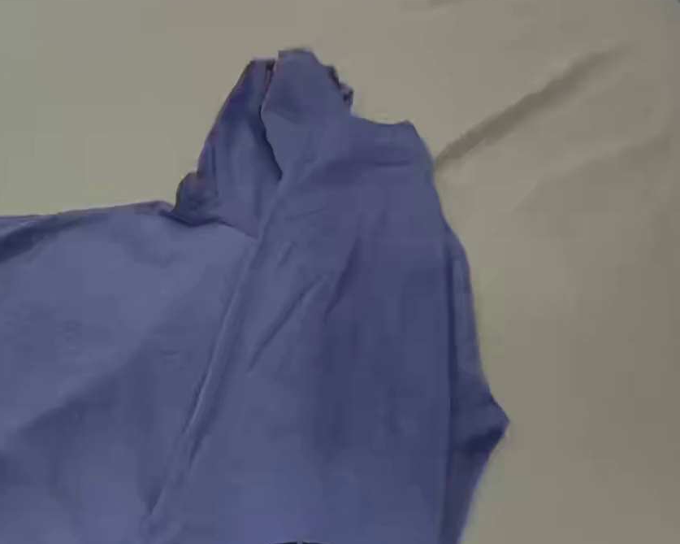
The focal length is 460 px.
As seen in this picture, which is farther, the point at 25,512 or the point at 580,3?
the point at 580,3

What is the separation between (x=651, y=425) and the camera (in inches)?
9.08

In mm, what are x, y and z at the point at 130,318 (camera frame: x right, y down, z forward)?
(-131, 26, 267)

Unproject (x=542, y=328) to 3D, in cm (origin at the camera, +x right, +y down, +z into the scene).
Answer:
(12.6, 3.2, 26.8)

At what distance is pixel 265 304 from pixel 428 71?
0.308 metres

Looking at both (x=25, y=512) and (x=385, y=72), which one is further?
(x=385, y=72)

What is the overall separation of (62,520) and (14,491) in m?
0.039

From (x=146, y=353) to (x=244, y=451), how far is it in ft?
0.280

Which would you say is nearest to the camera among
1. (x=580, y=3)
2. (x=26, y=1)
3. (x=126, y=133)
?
(x=126, y=133)

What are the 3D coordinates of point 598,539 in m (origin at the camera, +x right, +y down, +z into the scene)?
(0.143, 0.135, 0.194)

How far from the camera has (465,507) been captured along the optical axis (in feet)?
0.681

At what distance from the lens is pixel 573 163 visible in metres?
0.361

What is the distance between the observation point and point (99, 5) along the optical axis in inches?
24.76

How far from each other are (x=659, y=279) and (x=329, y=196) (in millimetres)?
250

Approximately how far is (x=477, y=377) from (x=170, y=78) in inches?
16.36

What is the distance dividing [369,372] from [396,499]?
71 millimetres

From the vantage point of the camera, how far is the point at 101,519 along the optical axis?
198mm

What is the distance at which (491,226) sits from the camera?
315 mm

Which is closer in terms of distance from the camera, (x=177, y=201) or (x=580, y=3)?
(x=177, y=201)

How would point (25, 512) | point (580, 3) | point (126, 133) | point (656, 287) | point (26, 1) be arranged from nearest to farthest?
point (25, 512) < point (656, 287) < point (126, 133) < point (580, 3) < point (26, 1)

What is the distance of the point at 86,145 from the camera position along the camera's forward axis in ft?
1.261

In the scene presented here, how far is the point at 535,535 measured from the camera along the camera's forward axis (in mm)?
198

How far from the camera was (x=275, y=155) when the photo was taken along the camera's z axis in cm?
34.0
